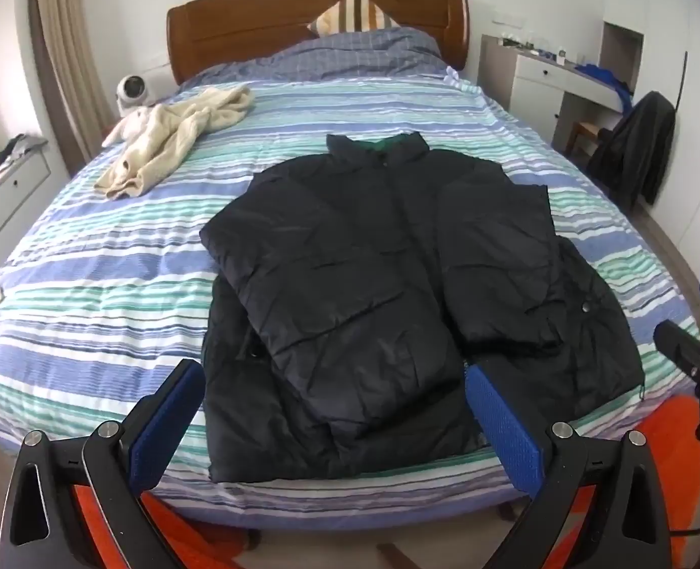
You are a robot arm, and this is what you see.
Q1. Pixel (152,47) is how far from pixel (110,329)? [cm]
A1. 201.6 centimetres.

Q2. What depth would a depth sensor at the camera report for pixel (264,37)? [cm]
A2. 126.4 centimetres.

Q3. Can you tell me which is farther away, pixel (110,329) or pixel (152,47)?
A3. Pixel (152,47).

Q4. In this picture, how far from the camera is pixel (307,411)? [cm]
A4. 23.3 centimetres.

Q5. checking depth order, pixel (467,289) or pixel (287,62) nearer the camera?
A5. Pixel (467,289).

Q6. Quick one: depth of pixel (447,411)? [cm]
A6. 22.1 centimetres.

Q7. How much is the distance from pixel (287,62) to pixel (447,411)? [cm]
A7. 164.0 centimetres.

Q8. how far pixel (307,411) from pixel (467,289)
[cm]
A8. 17.7 centimetres.

